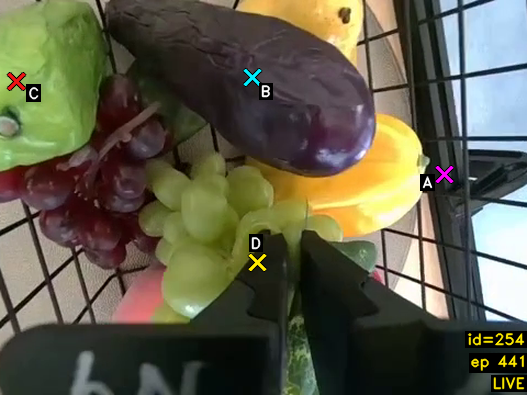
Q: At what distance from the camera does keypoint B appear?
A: 11.2 cm
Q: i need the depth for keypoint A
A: 26.6 cm
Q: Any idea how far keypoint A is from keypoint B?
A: 20.7 cm
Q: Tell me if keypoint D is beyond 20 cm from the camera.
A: Nope
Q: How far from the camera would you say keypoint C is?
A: 9.1 cm
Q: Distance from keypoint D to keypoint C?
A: 7.9 cm
